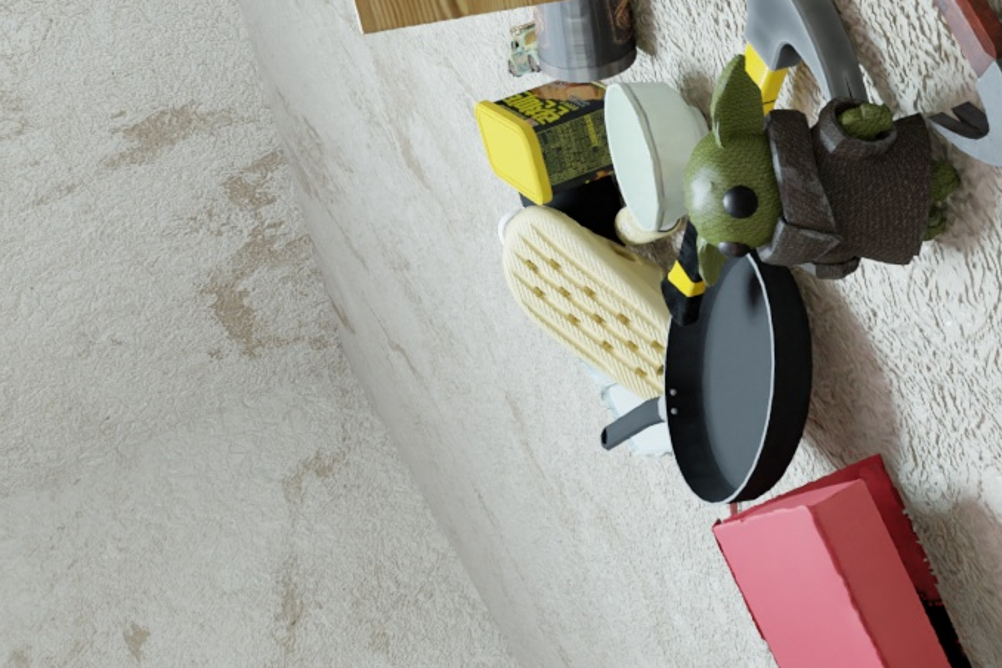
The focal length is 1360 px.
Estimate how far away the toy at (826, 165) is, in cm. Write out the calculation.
Edges: (698, 143), (944, 224)
Physical size ≈ 14.9 cm
Apparent size = √((944 − 698)² + (224 − 143)²) = 259 px
Depth = focal length × physical size / apparent size = 1360 × 14.9 / 259 = 78.2 cm
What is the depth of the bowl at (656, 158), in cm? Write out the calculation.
Edges: (656, 82), (656, 234)
Physical size ≈ 11.8 cm
Apparent size = 234 − 82 = 152 px
Depth = focal length × physical size / apparent size = 1360 × 11.8 / 152 = 105.6 cm
